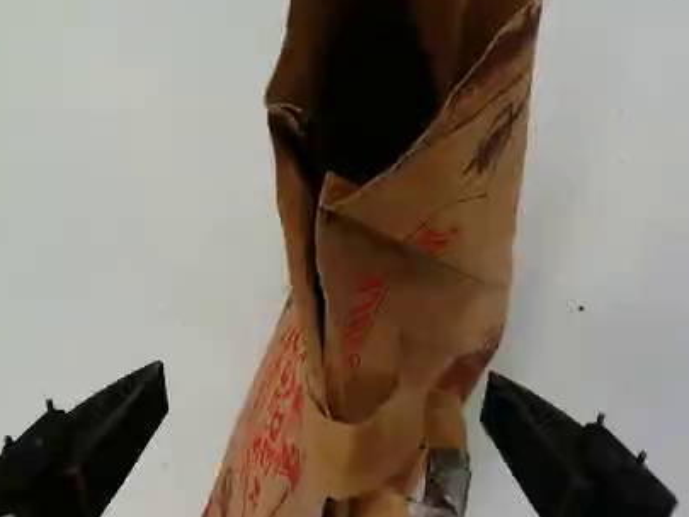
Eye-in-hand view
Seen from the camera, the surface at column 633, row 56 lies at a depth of 43 cm.
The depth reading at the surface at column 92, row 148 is 55 cm.
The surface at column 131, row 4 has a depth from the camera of 55 cm.
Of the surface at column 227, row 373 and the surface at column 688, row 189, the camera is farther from the surface at column 227, row 373.
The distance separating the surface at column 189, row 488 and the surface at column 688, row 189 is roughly 65 cm.
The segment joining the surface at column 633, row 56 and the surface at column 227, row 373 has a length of 55 cm.
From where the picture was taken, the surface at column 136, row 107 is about 54 cm away.
